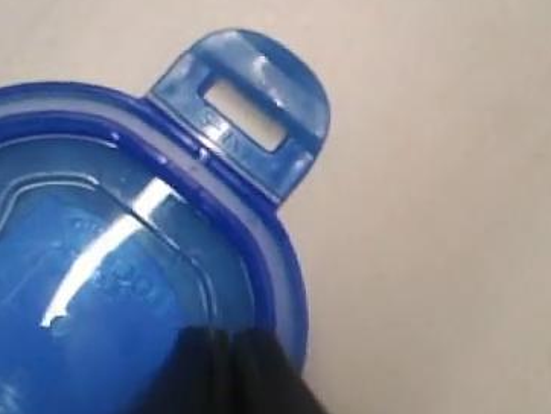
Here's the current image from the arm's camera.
(1) Range to the point at (192, 318)? (Unit: centimetres) A rough figure will do.
Solution: The camera is 13 centimetres from the point at (192, 318).
(2) Compute the depth of the point at (469, 292) in camera coordinates. (Unit: centimetres) A rough figure will do.
Solution: I'd say 14 centimetres.
(3) Give the range difference of the point at (410, 382) relative to the point at (265, 337). (Unit: centimetres) A rough figure will do.
Solution: It's 2 centimetres farther away.
(4) 10 centimetres: is the point at (460, 140) farther than that from the camera? Answer yes or no.
Solution: Yes
